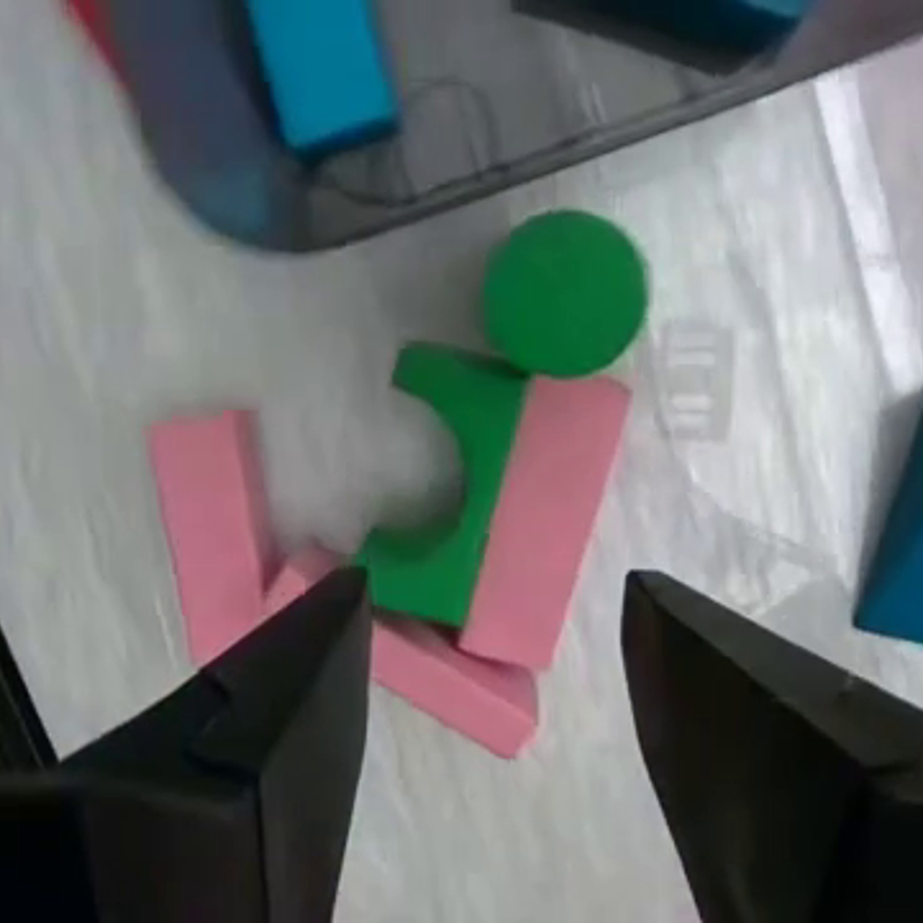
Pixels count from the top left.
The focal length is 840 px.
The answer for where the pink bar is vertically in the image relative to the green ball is down.
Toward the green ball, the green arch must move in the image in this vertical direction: up.
